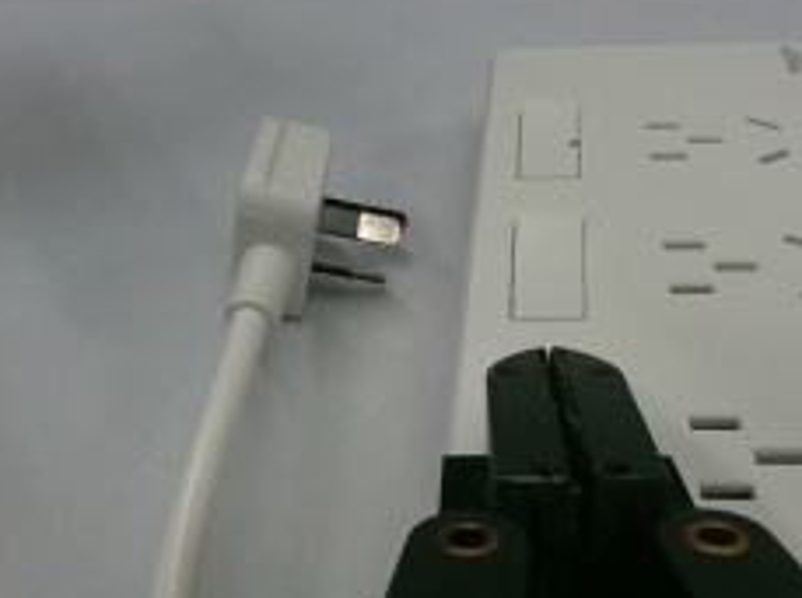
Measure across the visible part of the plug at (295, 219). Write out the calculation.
Actual span ~ 3.7 cm
Opposite edges: (236, 215), (403, 228)
Apparent span = sqrt((403 - 236)**2 + (228 - 215)**2) = 168 px
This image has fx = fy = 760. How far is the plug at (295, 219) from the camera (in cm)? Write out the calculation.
Distance = focal length * actual span / apparent span = 760 * 3.7 / 168 = 16.7 cm
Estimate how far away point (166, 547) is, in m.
0.12
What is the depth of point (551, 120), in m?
0.18
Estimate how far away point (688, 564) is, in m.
0.06
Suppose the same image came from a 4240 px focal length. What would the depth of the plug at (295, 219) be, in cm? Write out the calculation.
Distance = focal length * actual span / apparent span = 4240 * 3.7 / 168 = 93.4 cm
